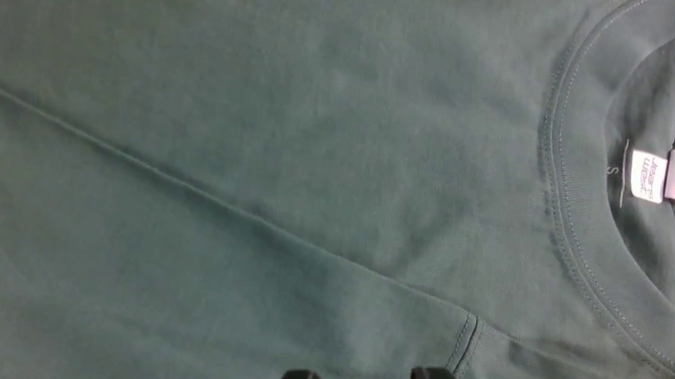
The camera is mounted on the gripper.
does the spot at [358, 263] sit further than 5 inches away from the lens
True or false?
True
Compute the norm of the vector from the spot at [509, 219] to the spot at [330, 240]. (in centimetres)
Roughly 7.5 centimetres.
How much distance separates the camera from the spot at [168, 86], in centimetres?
About 26.6 centimetres.
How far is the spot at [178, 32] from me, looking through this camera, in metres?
Its depth is about 0.270 metres.
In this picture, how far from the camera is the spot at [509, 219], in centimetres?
Around 29.0 centimetres.
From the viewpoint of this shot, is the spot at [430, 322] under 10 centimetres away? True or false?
False
